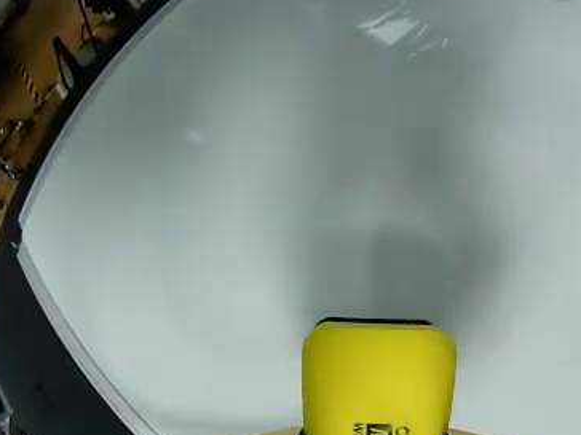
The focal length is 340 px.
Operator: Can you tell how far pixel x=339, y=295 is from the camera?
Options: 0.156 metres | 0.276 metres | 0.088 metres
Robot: 0.156 metres
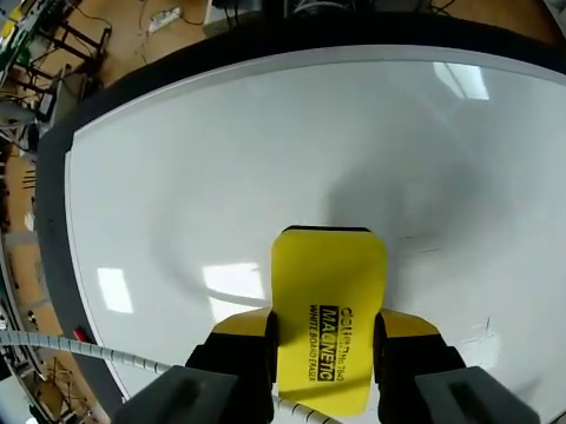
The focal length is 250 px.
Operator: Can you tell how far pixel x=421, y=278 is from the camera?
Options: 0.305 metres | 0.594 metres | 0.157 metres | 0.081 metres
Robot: 0.157 metres
